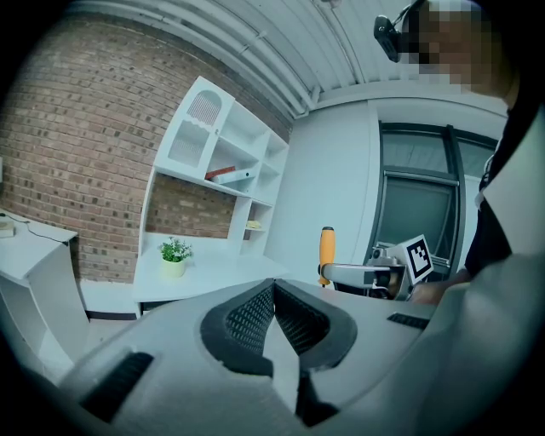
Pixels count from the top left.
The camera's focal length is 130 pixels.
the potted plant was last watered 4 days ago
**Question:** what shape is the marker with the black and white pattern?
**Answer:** square

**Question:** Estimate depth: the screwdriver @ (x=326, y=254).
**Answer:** 19.4 cm.

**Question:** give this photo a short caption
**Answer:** gripper view of a room with white shelves

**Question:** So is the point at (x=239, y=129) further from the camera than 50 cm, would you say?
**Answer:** Yep.

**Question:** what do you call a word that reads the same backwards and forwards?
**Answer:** it's called a palindrome.

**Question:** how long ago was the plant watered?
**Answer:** 4 days ago

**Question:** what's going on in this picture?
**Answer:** a fisheye view from a gripper shows a room with a brick wall, a white desk with shelves, a potted plant, and a person on the right near another gripper-like device with an orange-handled tool.

